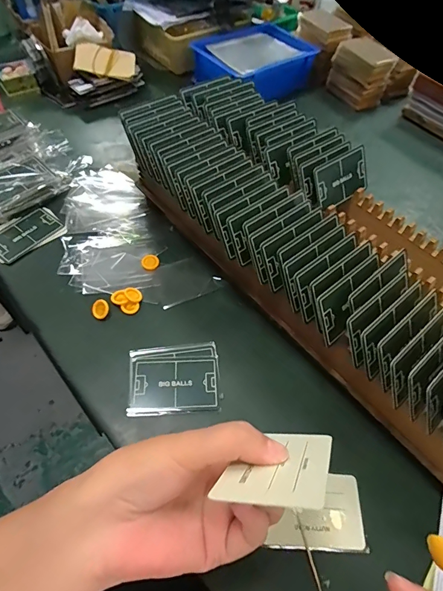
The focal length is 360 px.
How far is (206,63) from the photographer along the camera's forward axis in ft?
2.121

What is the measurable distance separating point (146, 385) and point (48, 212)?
280 mm

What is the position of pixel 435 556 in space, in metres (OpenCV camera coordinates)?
(0.117, 0.142, 0.196)

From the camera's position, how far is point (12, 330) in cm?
117.1

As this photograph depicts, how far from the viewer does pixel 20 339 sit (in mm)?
1159

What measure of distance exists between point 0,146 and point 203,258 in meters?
0.316

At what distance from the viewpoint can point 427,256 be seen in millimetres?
374

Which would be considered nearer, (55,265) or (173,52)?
(55,265)

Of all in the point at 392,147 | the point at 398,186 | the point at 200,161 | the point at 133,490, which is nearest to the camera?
the point at 133,490

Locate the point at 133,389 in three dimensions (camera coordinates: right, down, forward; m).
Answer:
(-0.086, 0.091, 0.350)

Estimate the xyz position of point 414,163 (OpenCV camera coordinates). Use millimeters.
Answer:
(305, -208, 567)

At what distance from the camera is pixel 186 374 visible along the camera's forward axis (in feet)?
1.180

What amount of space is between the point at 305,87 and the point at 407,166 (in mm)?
265

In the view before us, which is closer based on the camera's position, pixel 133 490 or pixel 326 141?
pixel 133 490

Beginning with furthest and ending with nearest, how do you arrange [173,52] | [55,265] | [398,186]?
[173,52] > [398,186] > [55,265]

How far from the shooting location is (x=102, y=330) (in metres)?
0.385

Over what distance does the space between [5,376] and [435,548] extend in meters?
1.200

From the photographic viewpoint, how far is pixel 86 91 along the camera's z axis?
609 millimetres

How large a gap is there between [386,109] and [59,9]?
608mm

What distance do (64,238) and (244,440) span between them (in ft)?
1.161

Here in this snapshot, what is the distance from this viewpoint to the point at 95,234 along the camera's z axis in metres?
0.453

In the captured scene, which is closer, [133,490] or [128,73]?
[133,490]

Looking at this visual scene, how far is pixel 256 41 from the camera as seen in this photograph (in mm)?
682
